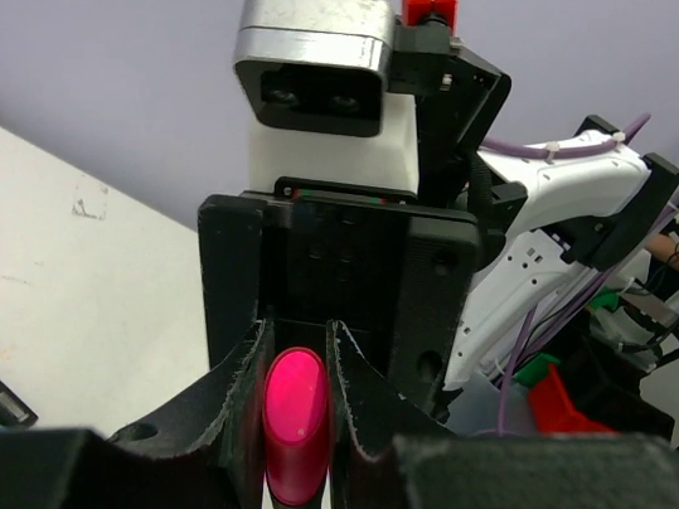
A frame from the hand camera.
How far away does the spot at pixel (x=474, y=324) sit from the point where this was shot? Answer: about 524 mm
Quick sanity check: the spot at pixel (x=606, y=223) more than 1000 mm out from the camera? Reply YES or NO. Answer: NO
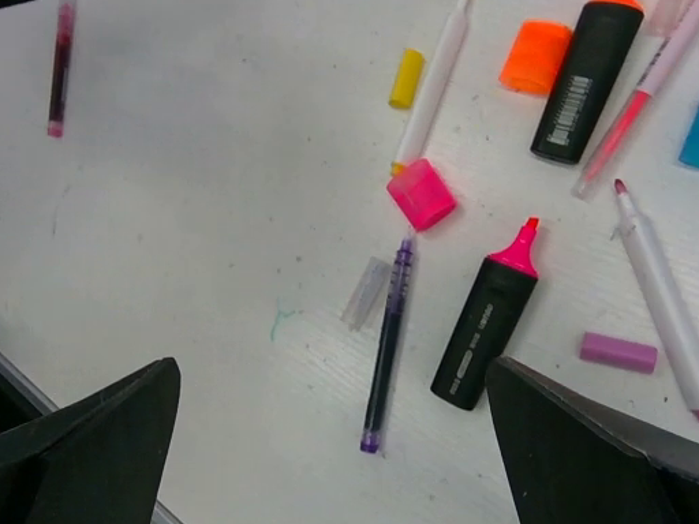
How far away does the spot at pixel (x=29, y=135) sit from the point where this was shot? Answer: about 456 mm
Quick sanity check: the spot at pixel (x=247, y=225) more than 100 mm out from the camera? Reply YES or NO. Answer: YES
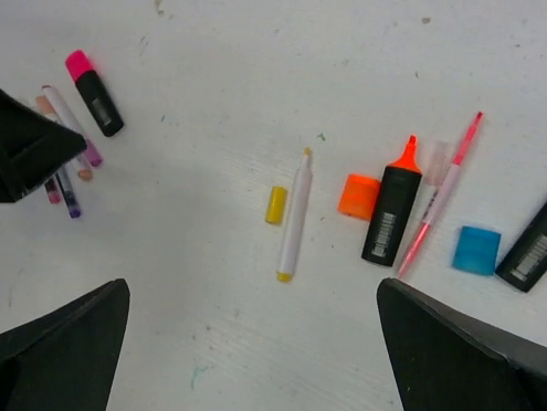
How far away does the spot at pixel (x=528, y=324) sit from the point where this was shot? Answer: about 296 mm
Quick sanity check: the spot at pixel (x=38, y=302) more than 700 mm out from the camera? Reply YES or NO. Answer: NO
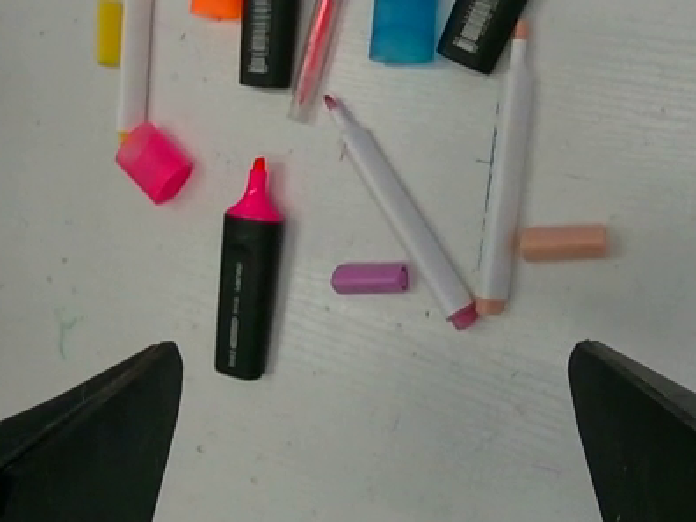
How far away does the spot at pixel (x=598, y=222) sit from the point where this was shot? Answer: about 254 mm
Quick sanity check: the spot at pixel (x=183, y=253) more than 220 mm out from the camera? Reply YES or NO. Answer: YES
